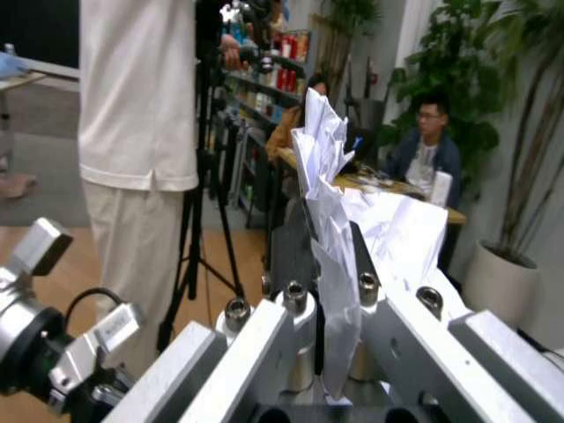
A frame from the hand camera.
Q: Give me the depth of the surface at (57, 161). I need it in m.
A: approximately 3.08m
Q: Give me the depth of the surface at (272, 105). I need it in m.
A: approximately 3.03m
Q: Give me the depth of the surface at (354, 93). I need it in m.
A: approximately 3.58m
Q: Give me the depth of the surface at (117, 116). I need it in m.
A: approximately 0.66m
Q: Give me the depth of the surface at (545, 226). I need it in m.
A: approximately 2.11m
